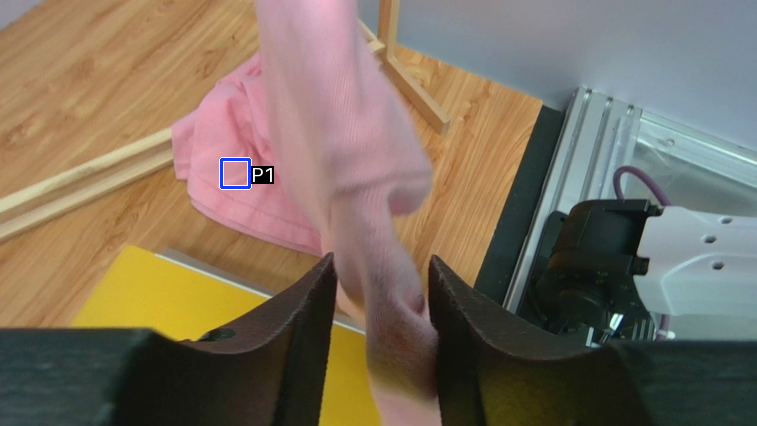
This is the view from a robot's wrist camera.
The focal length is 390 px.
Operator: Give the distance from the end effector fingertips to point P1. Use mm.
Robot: about 330 millimetres
